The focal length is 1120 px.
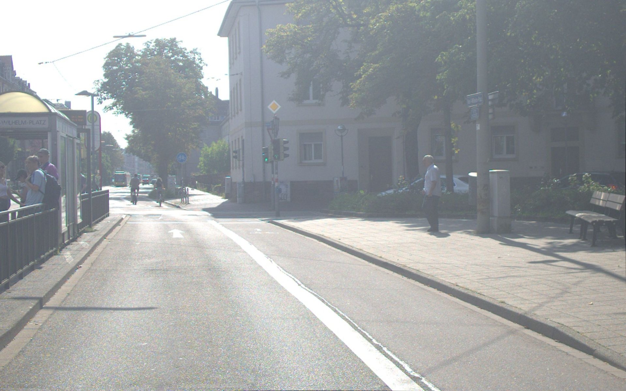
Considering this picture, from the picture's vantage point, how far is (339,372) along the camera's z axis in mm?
8831

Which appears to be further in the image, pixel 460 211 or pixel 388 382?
pixel 460 211

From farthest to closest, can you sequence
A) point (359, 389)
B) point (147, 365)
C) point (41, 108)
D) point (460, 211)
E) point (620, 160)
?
1. point (620, 160)
2. point (460, 211)
3. point (41, 108)
4. point (147, 365)
5. point (359, 389)

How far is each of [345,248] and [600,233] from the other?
509 cm

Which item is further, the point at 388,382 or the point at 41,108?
the point at 41,108

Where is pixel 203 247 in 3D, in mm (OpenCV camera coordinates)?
(-2208, 1140, 22918)

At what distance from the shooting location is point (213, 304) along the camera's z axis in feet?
42.8

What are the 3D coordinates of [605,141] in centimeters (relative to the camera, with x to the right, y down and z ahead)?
(1317, -221, 4996)

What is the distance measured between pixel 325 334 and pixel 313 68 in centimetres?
3933

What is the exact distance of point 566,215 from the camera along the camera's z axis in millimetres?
26183

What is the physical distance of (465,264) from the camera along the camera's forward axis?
1716cm

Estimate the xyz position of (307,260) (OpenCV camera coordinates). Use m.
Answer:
(-0.06, 1.20, 19.64)

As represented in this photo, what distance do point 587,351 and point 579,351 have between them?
234 mm

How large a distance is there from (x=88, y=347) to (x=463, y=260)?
9.11 m

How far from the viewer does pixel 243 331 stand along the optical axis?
35.7ft

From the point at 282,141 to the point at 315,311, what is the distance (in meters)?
39.7

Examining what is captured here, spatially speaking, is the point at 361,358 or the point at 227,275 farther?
the point at 227,275

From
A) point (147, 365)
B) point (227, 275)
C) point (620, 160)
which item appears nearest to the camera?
point (147, 365)

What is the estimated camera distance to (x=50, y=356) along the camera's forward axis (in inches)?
371

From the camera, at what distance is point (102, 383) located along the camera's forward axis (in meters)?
8.21

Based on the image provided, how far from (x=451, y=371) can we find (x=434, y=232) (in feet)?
53.2

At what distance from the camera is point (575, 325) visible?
1072cm

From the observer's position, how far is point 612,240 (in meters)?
20.0
